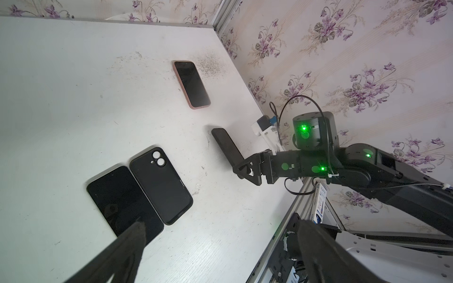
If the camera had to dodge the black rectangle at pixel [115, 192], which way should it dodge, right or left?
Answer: Right.
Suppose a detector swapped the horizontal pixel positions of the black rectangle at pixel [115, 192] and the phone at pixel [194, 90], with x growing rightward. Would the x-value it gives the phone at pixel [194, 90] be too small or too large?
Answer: Too small.
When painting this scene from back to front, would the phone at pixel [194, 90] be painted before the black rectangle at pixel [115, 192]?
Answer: Yes.
